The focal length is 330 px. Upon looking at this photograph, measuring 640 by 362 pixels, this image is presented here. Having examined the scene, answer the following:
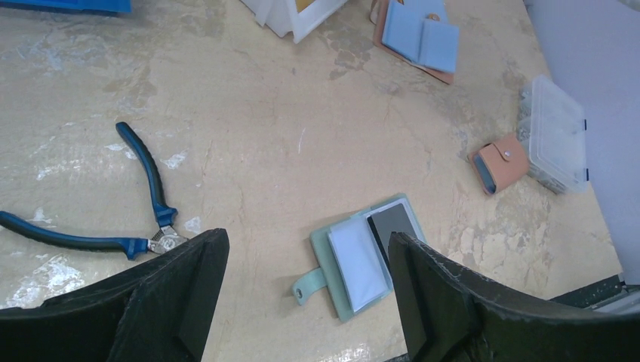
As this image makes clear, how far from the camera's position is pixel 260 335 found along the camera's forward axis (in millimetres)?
326

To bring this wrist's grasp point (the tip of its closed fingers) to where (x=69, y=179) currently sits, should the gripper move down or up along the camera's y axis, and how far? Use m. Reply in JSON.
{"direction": "up", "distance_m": 0.028}

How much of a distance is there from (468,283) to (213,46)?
1.314 feet

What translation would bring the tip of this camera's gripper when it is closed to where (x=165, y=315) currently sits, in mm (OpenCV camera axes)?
(-36, 12, -59)

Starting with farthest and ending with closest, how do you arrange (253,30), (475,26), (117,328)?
(475,26), (253,30), (117,328)

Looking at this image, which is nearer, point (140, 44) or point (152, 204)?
point (152, 204)

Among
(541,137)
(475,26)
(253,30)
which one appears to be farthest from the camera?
(475,26)

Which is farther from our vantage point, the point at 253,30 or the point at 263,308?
the point at 253,30

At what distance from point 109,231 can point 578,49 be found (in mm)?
938

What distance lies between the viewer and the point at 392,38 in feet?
1.695

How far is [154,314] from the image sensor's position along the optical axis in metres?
0.083

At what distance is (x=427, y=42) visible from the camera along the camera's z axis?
1.781 ft

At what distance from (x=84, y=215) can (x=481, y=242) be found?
1.643ft

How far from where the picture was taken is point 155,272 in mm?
90

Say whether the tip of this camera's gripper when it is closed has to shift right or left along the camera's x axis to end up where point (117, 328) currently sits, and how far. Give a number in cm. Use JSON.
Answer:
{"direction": "left", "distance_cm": 3.6}

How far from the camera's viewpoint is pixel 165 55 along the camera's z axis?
36.3cm

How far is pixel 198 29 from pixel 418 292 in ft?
1.324

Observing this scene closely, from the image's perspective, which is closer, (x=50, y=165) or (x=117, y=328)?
(x=117, y=328)

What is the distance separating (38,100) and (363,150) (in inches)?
13.85

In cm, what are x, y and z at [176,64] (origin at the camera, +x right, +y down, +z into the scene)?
(-16.6, -13.3, 36.6)

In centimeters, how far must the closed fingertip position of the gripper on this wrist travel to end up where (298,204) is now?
23.4

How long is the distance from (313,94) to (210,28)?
0.149 meters

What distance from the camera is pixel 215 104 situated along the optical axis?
37.2 centimetres

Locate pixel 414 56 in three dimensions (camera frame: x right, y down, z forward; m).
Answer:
(0.147, -0.204, 0.527)

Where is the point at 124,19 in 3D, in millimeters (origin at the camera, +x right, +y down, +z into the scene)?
(-220, -180, 354)

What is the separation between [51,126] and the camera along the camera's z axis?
299 millimetres

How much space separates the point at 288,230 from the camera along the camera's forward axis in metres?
0.368
